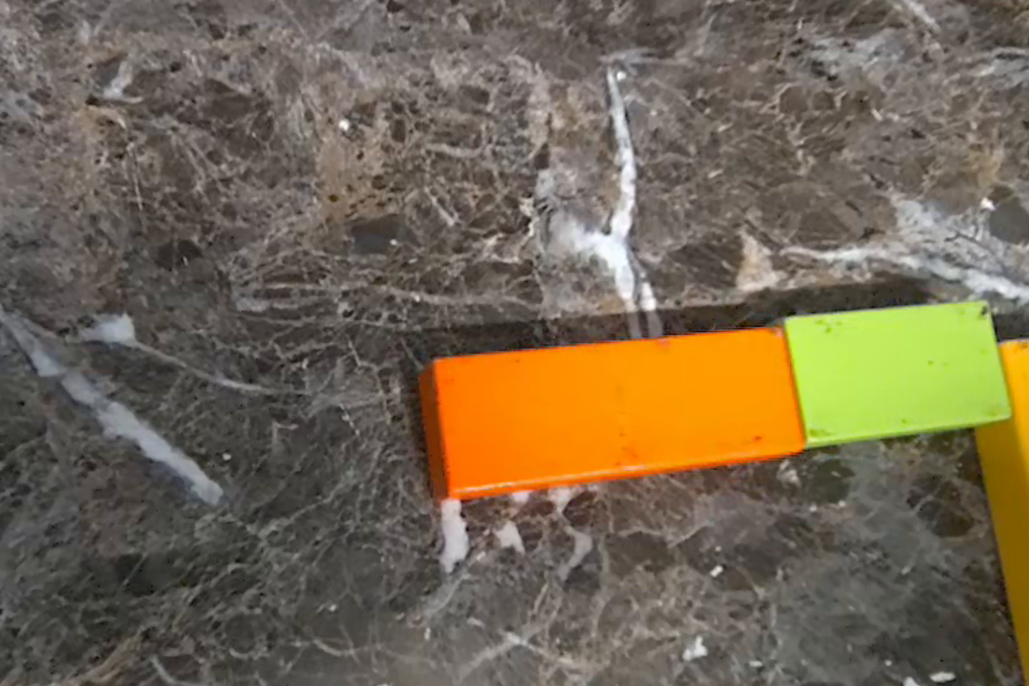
### If I'm looking through this camera, how far away is the orange bar at (538, 419), in m?
About 0.202 metres.

### how far away is the shorter green block from the camera in this shot
[m]
Maybe 0.224 metres.

### I'm about to grab the shorter green block. How wide is it, in m?
0.030 metres or so.

### Not the length, the width: how wide is the orange bar at (538, 419), in m?
Just about 0.029 metres.

